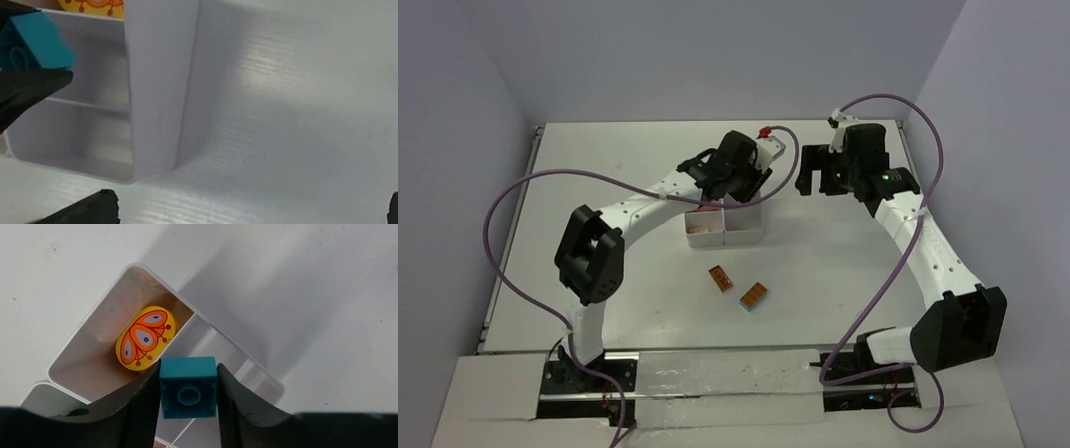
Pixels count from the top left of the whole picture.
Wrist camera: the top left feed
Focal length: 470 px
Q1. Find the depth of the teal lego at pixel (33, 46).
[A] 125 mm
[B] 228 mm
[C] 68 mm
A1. B

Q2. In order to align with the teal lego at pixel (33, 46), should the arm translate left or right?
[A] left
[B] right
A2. A

